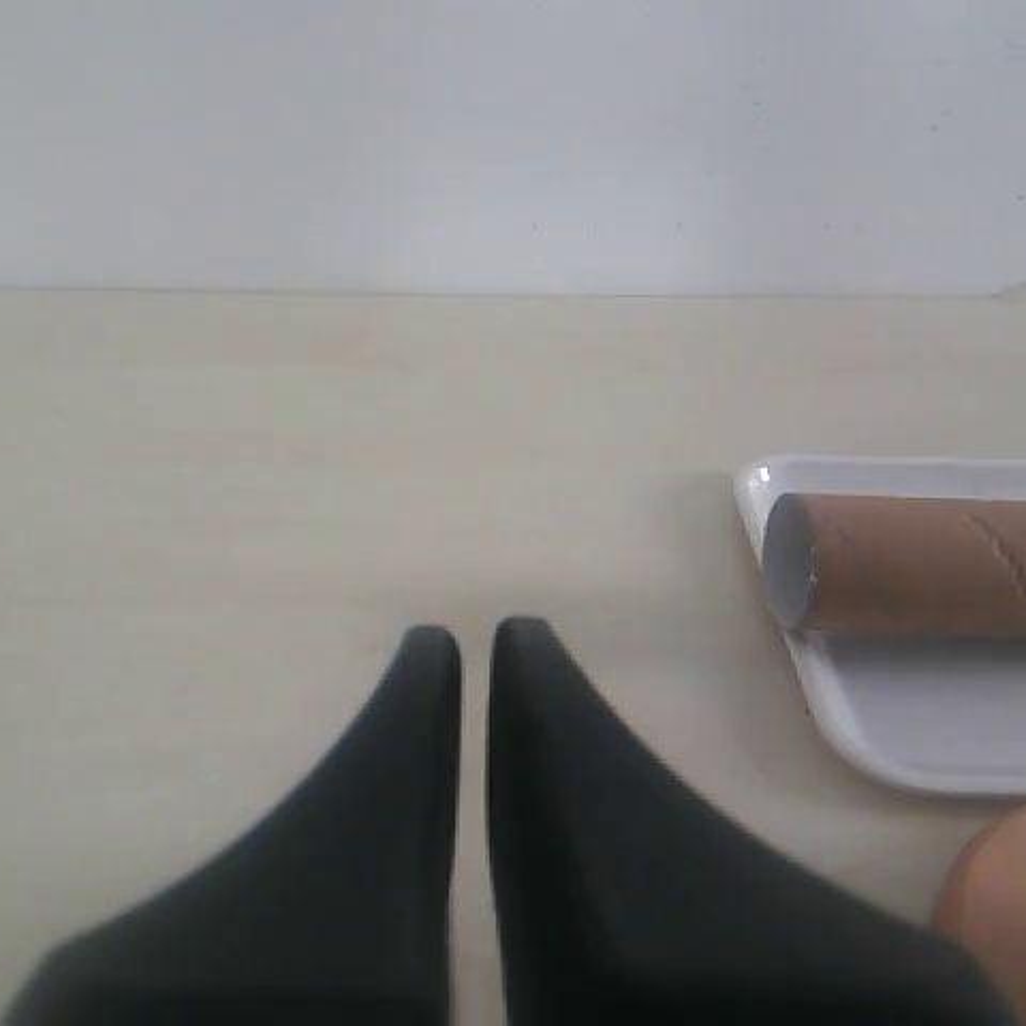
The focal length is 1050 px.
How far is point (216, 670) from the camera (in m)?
0.388
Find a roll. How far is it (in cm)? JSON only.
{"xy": [866, 565], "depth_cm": 37.5}
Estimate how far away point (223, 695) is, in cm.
37.8
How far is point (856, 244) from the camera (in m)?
0.667
